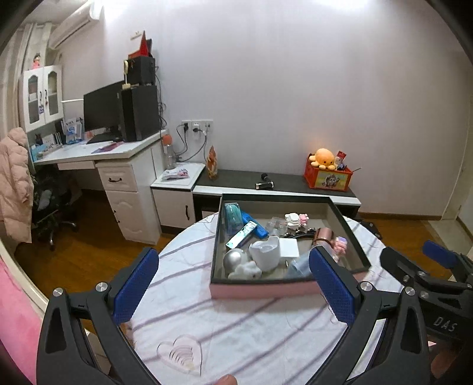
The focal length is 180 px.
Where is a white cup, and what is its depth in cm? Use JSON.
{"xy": [266, 252], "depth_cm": 28.9}
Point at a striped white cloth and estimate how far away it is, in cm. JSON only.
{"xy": [236, 325], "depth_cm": 21.9}
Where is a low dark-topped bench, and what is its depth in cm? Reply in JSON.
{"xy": [278, 180], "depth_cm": 127.9}
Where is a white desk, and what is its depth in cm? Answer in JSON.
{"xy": [79, 152], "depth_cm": 97.3}
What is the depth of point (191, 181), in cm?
118.0
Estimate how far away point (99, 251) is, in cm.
110.8
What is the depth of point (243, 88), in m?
1.105
